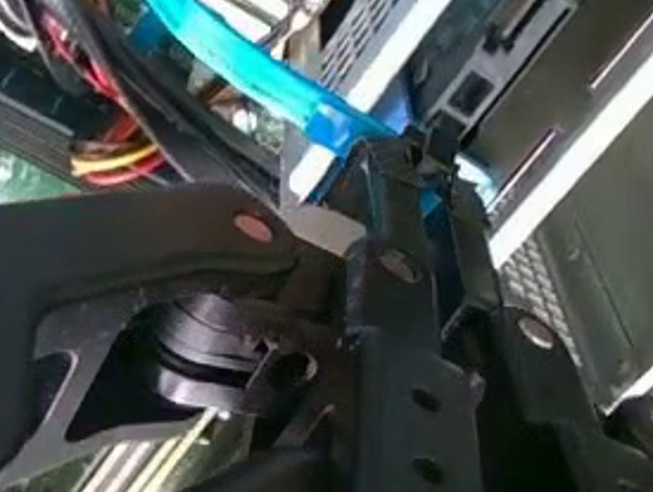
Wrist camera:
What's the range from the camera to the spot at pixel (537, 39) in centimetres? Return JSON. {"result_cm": 16.5}
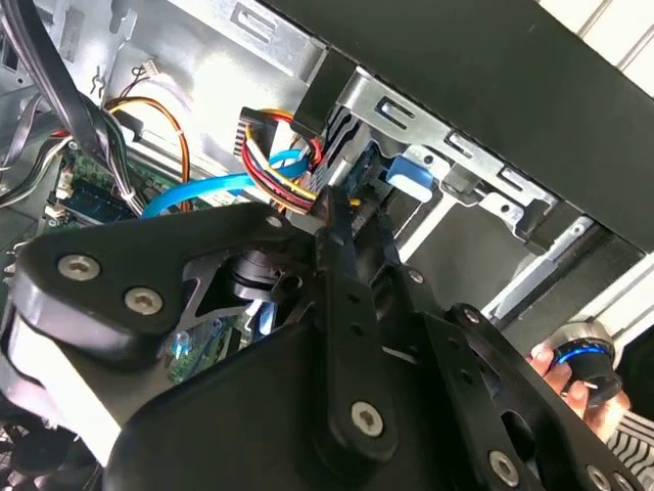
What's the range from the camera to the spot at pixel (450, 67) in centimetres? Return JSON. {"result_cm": 11.0}
